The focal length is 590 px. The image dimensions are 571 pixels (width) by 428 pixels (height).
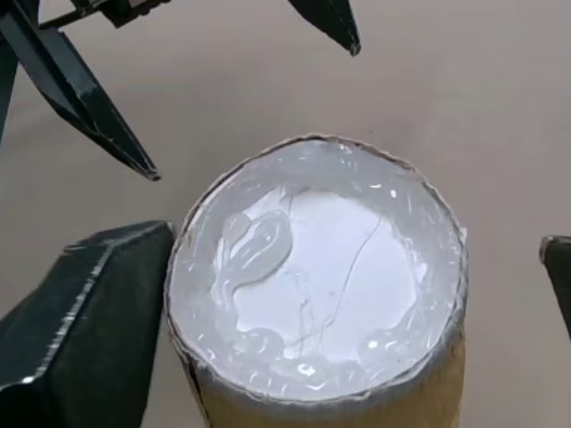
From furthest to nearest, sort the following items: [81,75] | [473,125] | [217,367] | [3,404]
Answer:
1. [473,125]
2. [81,75]
3. [217,367]
4. [3,404]

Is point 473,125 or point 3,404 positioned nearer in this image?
point 3,404

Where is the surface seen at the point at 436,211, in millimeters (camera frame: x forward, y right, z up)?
(106, 28, 0)

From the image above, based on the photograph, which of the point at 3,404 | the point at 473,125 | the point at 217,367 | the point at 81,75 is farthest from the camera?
the point at 473,125

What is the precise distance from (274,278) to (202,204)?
0.02m

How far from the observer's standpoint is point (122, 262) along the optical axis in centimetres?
8.3

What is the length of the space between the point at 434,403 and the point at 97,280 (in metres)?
0.06

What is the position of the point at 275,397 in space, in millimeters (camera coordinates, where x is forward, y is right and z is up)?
(89, -1, -28)

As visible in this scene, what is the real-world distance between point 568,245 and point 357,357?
4.0 cm

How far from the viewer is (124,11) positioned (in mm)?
219

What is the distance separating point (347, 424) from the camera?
93mm

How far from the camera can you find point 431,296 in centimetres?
9.6

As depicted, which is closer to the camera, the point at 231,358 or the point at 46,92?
the point at 231,358

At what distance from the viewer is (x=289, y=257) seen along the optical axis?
0.10m

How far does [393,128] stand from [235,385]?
0.25 meters

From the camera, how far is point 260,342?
9.4 centimetres

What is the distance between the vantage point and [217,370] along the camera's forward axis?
0.09m

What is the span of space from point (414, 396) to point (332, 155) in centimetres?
4.7

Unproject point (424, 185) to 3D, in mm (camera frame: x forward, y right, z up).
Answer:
(109, 26, 5)

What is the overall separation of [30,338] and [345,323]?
4.9 cm

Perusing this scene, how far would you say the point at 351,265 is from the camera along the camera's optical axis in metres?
0.10

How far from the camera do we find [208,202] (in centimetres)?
11.1
